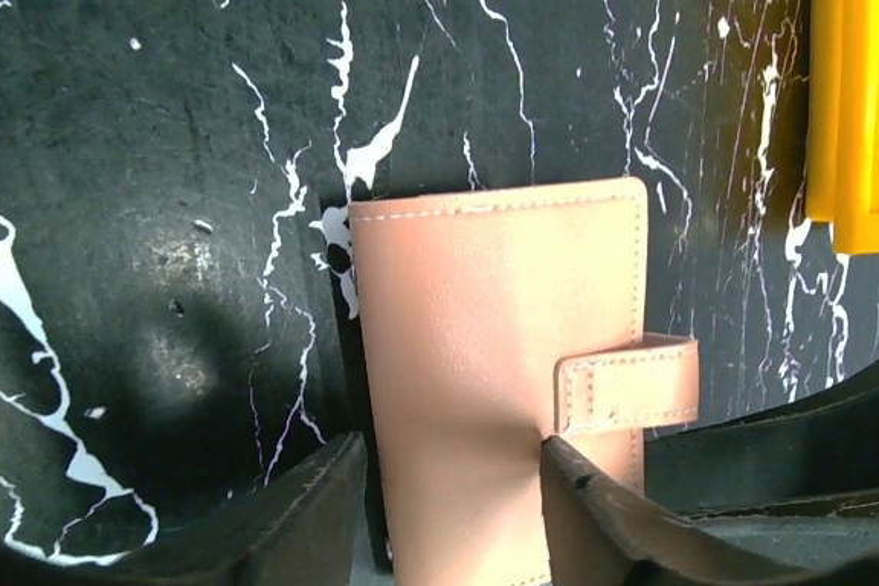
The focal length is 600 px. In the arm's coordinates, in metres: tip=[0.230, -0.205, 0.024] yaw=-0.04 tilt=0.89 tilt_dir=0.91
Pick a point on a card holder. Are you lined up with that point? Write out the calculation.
Card holder: pixel (505, 339)
Where the gripper would land if it went straight down: (447, 449)
Error right in the image ≈ 0.011 m
Error up in the image ≈ 0.028 m
Image right, in the arm's axes = (cos(yaw), sin(yaw)) = (cos(-0.04), sin(-0.04)) = (0.999, -0.040)
Image up, in the arm's axes = (-sin(yaw), cos(yaw)) = (0.040, 0.999)
Move = error right · image right + error up · image up = 0.011 · (0.999, -0.040) + 0.028 · (0.040, 0.999) = (0.012, 0.028) m
Target = tip + move = (0.230, -0.205) + (0.012, 0.028) = (0.242, -0.177) m
Length of the move = √(0.012² + 0.028²) = 0.030 m
Lined up (within 0.02 m)? 0.030 ≥ 0.02, so no
